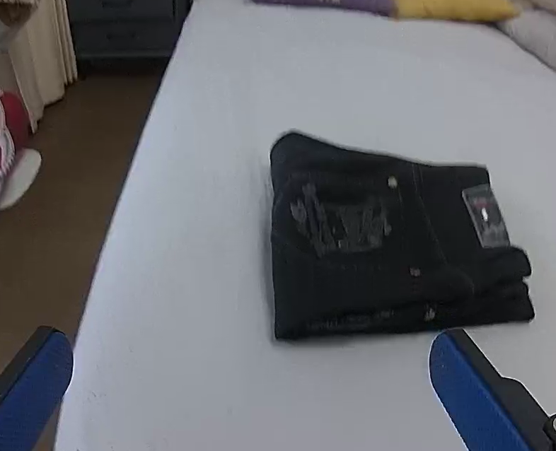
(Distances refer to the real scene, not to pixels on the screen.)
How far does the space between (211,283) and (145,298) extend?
70 millimetres

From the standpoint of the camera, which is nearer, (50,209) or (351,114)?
(351,114)

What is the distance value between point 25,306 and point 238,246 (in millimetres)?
844

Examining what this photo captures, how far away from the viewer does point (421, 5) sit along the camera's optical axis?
3.843 ft

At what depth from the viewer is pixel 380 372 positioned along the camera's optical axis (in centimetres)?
39.4

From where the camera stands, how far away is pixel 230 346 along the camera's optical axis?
1.323ft

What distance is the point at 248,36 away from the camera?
0.93 metres

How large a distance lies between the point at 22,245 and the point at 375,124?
1.05 m

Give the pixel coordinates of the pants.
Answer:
(394,239)

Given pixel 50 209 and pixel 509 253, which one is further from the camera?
pixel 50 209

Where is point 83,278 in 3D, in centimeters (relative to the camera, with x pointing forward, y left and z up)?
(111.6, 52.7, -14.7)

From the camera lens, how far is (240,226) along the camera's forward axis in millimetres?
514

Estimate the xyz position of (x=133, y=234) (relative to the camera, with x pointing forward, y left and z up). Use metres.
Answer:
(0.490, 0.166, -0.011)

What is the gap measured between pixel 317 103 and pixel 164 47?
1254mm

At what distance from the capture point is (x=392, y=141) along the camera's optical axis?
2.177 ft

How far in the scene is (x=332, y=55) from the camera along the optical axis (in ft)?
2.89

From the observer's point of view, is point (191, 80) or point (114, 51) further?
point (114, 51)

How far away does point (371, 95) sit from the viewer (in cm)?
76.3
